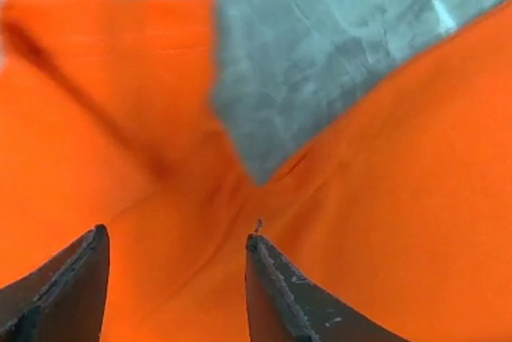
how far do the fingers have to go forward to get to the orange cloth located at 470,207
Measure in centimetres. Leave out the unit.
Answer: 3.7
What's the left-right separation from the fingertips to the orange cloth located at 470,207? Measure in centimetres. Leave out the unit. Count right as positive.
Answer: 10.3
